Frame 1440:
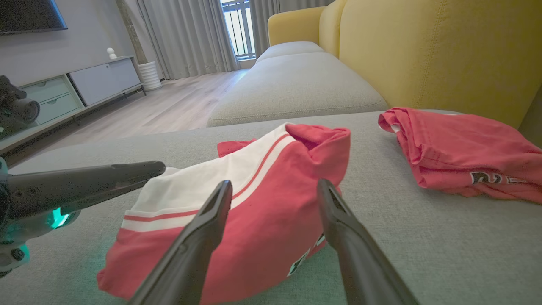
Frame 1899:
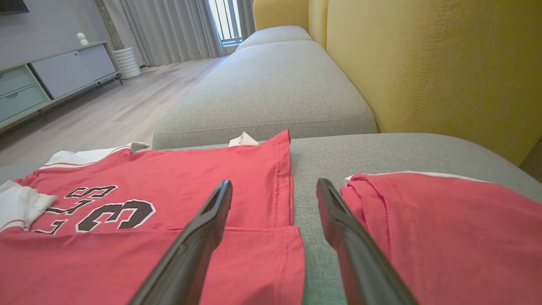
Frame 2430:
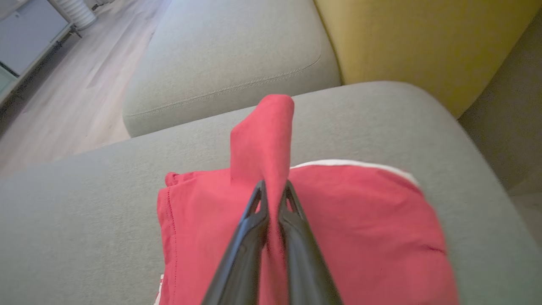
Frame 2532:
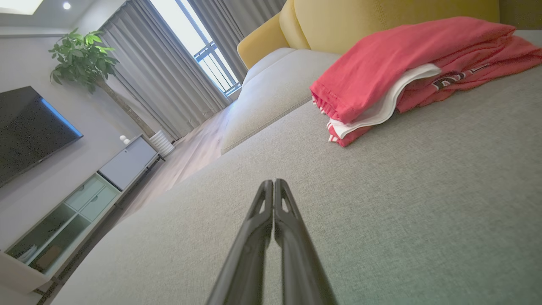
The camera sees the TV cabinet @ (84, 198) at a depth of 1873mm.
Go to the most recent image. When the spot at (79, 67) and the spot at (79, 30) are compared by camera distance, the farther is the spot at (79, 30).
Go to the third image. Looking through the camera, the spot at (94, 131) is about 1139mm away.
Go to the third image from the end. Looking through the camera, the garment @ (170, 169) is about 279mm away.
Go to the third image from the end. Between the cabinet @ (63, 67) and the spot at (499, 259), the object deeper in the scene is the cabinet @ (63, 67).
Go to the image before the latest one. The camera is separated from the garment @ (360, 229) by 174mm.
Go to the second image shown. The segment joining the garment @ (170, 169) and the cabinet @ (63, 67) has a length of 2566mm.
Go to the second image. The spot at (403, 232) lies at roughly 113mm from the camera.
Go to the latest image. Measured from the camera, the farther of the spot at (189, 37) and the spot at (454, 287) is the spot at (189, 37).
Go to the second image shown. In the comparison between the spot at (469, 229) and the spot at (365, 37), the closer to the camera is the spot at (469, 229).
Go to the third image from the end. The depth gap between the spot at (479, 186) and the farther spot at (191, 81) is 2080mm.
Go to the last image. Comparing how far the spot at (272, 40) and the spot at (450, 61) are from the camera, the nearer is the spot at (450, 61).
